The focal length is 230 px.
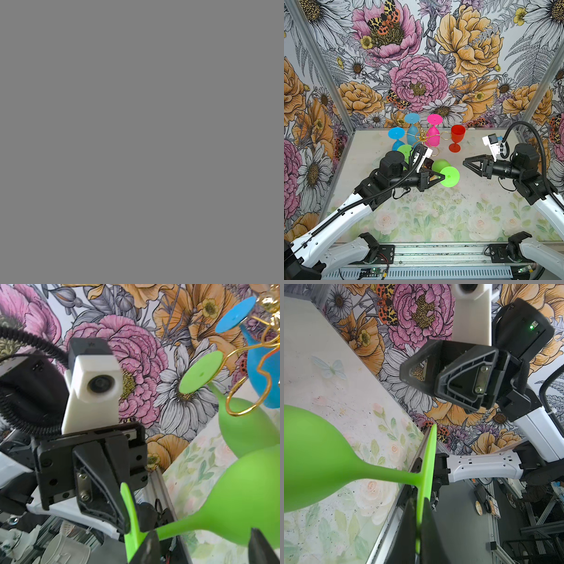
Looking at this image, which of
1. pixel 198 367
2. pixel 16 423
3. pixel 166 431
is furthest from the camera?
pixel 166 431

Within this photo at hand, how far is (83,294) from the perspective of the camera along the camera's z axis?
67.4 cm

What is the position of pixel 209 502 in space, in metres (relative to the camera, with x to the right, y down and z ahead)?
(0.056, 0.059, 0.177)

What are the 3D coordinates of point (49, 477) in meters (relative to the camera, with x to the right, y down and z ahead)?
(-0.073, 0.043, 0.228)

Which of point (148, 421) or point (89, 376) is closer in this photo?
point (89, 376)

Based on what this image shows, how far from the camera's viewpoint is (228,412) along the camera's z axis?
28.1cm

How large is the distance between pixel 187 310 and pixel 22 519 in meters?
0.656

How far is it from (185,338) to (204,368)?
1.599ft

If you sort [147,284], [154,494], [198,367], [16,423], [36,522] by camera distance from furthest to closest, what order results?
[154,494] > [147,284] > [36,522] > [198,367] > [16,423]

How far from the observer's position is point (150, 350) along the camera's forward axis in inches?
29.05

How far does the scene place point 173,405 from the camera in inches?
31.75

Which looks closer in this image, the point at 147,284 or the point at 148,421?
the point at 147,284

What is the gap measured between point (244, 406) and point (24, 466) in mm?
332

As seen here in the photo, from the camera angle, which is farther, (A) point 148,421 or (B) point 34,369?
(A) point 148,421

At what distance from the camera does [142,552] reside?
3.31 inches

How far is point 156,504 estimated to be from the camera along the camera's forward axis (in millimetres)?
720

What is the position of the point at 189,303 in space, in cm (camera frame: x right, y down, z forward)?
(16.0, -36.0, 69.7)

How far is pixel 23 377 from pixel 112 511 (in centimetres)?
15.7

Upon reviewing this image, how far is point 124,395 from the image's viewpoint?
779 millimetres

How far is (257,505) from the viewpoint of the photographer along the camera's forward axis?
0.155 meters

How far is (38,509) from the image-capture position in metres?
0.523

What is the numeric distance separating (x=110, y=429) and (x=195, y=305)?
0.617m

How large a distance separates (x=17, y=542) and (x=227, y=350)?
1.309 metres
